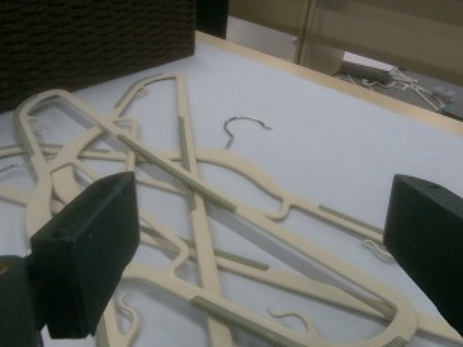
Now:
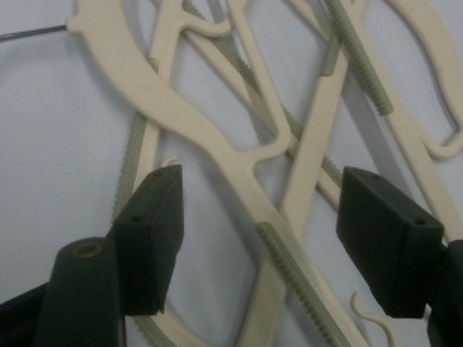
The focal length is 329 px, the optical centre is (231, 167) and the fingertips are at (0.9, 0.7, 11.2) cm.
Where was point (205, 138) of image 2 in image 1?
[139, 272]
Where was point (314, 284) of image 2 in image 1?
[242, 314]
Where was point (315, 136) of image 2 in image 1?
[202, 241]
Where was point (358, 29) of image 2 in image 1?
[198, 181]
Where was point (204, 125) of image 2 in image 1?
[135, 266]
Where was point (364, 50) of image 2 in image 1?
[207, 189]
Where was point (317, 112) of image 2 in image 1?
[197, 229]
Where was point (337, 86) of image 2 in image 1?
[202, 212]
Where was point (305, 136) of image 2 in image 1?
[197, 244]
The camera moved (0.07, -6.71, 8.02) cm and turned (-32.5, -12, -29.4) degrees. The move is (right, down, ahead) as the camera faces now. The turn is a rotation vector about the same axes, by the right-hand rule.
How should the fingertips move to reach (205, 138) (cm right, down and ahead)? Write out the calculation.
Same point in image 1: (139, 272)
Lens distortion: small
Without the rotation = (139, 272) rotated by (32.5, 12, 29.4) degrees = (218, 47)
Disparity in y = 47 - 138 = -91 px
Pixels from centre = 47 - 167 = -120 px
Depth = (focal length × move down - pixels from centre × move ahead) / disparity = (329 × (-6.71) - (-120) × 8.02) / (-91) = (-2207.59 - (-962.4)) / (-91) = -1245.19 / (-91) = 13.7 cm
Right of the camera = (x - centre x) × depth / focal length = (205 - 231) × 13.7 / 329 = -1.1 cm
Down from the camera = (y - centre y) × depth / focal length = (138 - 167) × 13.7 / 329 = -1.2 cm
From the fingertips = (right, down, depth) - fingertips = (-1.1, -1.2, 13.7) - (0.9, 0.7, 11.2) = (-2.0, -1.9, 2.5) cm
Between the fingers? no
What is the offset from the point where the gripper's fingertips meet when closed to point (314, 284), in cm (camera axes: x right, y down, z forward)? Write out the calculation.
Same point in image 1: (242, 314)
Lens distortion: small
Without the rotation = (242, 314) rotated by (32.5, 12, 29.4) degrees = (284, 131)
Disparity in y = 131 - 284 = -153 px
Pixels from centre = 131 - 167 = -36 px
Depth = (focal length × move down - pixels from centre × move ahead) / disparity = (329 × (-6.71) - (-36) × 8.02) / (-153) = (-2207.59 - (-288.72)) / (-153) = -1918.87 / (-153) = 12.5 cm
Right of the camera = (x - centre x) × depth / focal length = (314 - 231) × 12.5 / 329 = 3.2 cm
Down from the camera = (y - centre y) × depth / focal length = (284 - 167) × 12.5 / 329 = 4.4 cm
From the fingertips = (right, down, depth) - fingertips = (3.2, 4.4, 12.5) - (0.9, 0.7, 11.2) = (2.3, 3.7, 1.3) cm
Between the fingers? no
